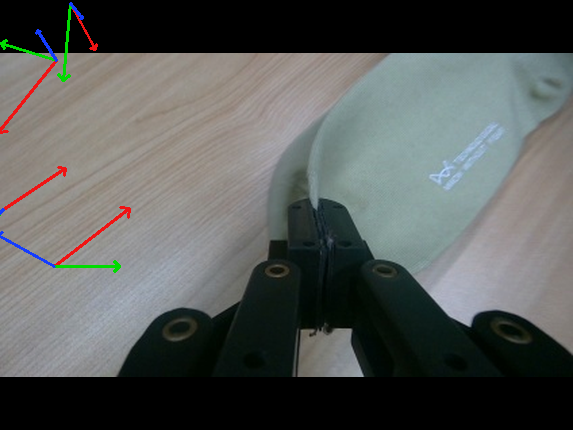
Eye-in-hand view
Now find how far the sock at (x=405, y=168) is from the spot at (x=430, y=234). 0.031 metres
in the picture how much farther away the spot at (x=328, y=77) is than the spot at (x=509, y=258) 0.040 metres
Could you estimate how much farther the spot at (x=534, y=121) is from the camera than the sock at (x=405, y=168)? 0.040 metres
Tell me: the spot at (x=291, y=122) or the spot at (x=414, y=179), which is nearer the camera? the spot at (x=414, y=179)
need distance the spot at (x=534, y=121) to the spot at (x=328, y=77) 0.123 metres
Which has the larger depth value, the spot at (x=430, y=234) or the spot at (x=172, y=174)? the spot at (x=172, y=174)
